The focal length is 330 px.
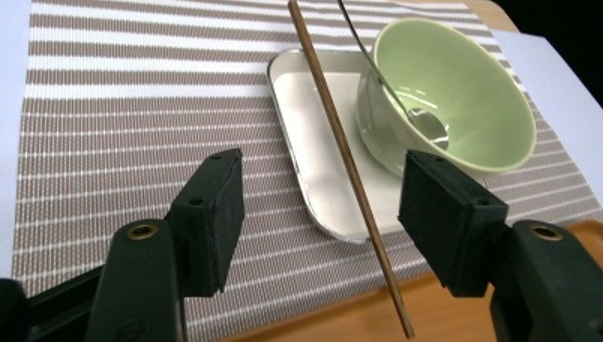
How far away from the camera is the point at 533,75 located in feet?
1.28

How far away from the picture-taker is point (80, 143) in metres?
0.18

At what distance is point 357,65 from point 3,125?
0.786 ft

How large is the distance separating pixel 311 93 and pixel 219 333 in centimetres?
17.5

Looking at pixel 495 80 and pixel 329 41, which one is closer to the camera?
pixel 495 80

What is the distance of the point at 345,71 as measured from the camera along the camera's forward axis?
0.900ft

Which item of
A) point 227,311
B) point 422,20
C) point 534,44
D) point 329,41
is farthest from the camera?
point 534,44

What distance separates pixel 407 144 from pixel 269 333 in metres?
0.13

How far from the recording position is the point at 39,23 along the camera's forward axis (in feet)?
0.68

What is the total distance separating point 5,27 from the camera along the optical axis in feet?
0.65

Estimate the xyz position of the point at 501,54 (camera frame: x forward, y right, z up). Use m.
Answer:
(0.381, 0.235, 0.137)

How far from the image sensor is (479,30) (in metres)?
0.39

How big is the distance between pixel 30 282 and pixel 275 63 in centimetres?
18.8

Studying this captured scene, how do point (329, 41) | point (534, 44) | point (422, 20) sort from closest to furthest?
point (422, 20)
point (329, 41)
point (534, 44)

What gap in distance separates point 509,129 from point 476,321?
131 mm

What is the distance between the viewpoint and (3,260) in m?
0.14

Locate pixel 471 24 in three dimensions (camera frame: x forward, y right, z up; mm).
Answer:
(389, 204, 175)

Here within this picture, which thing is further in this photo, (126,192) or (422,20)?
(422,20)

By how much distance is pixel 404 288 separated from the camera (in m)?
0.20

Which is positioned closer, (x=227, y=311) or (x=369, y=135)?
(x=227, y=311)

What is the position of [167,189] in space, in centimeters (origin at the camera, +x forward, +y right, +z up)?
(18.4, -7.6, -1.1)

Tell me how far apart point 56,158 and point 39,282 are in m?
0.07

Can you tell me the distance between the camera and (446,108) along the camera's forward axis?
0.867 feet
